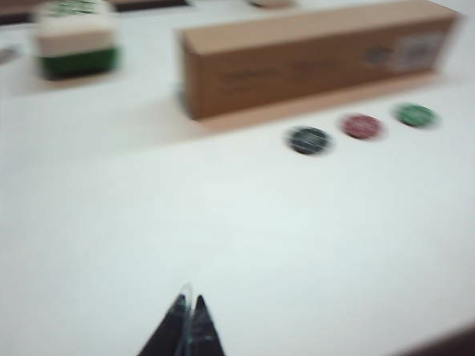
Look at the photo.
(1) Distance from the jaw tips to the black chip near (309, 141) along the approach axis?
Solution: About 9.1 in
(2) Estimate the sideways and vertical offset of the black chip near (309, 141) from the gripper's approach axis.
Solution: Right: 3.3 in and down: 2.4 in
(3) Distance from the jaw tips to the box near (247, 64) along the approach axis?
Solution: About 10.5 in
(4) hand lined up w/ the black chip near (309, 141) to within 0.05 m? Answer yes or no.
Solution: No
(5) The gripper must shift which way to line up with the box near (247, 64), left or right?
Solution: Right
